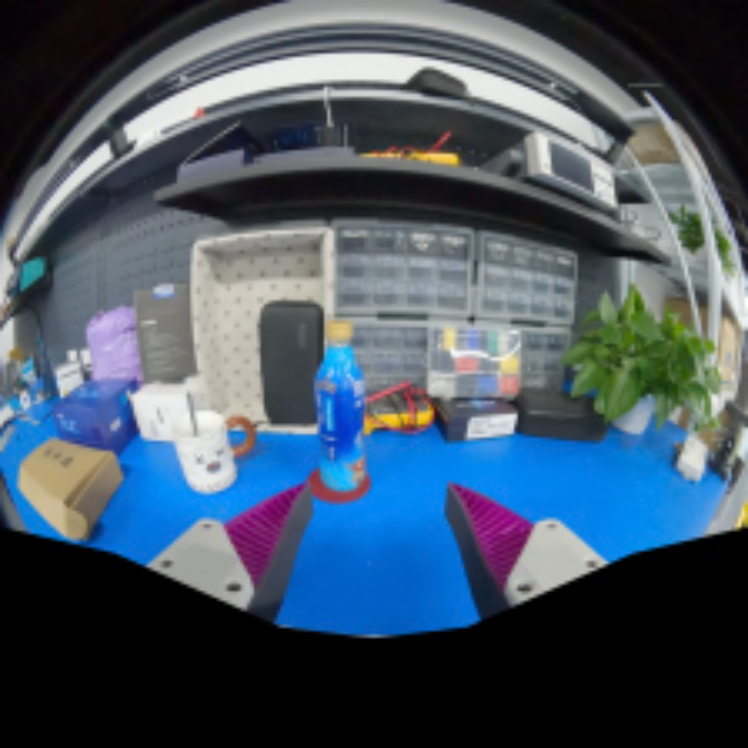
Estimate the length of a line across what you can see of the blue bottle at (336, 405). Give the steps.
Actual size ≈ 5.1 cm
Endpoints: (319, 406), (362, 405)
Size in pixels = √((362 - 319)² + (406 - 405)²) = 43 px
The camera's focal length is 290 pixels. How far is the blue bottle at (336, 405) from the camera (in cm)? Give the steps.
Distance from the camera = focal length · actual size / size in pixels = 290 · 5.1 / 43 = 34.4 cm
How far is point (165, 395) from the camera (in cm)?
41.6
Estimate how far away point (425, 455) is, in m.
0.460
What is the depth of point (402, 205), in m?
0.589
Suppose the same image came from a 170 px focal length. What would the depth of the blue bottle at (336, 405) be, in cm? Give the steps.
Distance from the camera = focal length · actual size / size in pixels = 170 · 5.1 / 43 = 20.2 cm
